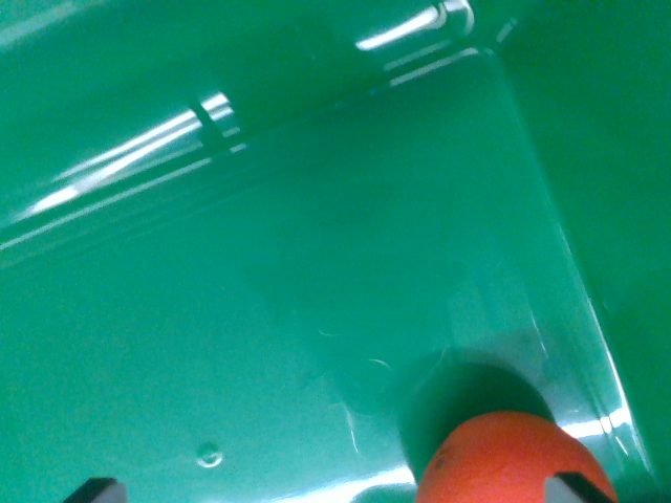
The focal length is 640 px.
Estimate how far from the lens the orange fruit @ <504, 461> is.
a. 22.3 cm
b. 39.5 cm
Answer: a.
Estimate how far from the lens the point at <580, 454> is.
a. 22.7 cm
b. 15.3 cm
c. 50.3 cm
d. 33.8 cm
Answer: a.
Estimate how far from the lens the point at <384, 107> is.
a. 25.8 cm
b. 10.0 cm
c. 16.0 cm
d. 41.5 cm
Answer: a.
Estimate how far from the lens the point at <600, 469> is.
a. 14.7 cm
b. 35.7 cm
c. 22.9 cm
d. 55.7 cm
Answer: c.
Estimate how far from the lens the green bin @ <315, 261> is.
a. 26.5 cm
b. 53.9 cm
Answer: a.
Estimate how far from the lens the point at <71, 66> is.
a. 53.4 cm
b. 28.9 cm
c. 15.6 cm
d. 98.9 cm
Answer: c.
